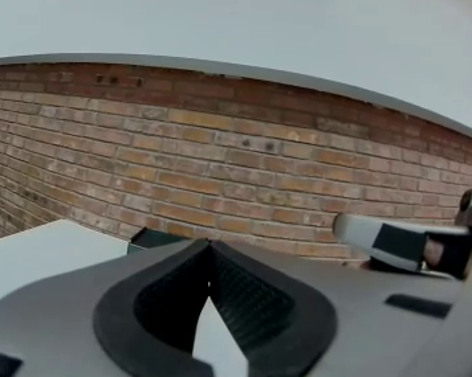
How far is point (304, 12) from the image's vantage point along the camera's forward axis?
0.506m

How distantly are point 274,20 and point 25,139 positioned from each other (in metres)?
1.213

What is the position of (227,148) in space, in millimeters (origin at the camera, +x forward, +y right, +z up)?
(700, -29, 140)

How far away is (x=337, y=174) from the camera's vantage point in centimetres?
73.8

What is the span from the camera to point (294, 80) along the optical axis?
590 millimetres

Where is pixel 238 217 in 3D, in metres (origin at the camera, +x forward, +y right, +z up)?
(0.735, 0.008, -0.105)

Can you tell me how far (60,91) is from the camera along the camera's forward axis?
62.2cm

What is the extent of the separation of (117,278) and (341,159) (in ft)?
2.662

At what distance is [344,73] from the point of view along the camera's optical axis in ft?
1.797

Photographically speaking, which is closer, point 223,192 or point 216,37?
point 216,37

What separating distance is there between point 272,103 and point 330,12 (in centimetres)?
40.4

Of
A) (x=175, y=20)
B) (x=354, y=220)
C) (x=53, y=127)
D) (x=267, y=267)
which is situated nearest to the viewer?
(x=267, y=267)

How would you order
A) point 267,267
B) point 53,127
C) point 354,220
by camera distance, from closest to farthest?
point 267,267, point 354,220, point 53,127

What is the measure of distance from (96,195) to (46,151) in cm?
33.8

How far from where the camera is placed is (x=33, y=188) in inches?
26.62

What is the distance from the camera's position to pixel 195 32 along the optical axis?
0.501 m

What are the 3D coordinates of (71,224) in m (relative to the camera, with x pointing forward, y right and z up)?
(0.688, -0.675, -0.185)

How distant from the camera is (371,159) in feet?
2.431

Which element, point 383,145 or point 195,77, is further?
point 383,145

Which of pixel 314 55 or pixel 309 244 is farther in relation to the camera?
pixel 309 244

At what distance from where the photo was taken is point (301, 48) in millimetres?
528

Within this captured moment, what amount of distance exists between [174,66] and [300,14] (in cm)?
48.1

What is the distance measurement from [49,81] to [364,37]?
1.356m
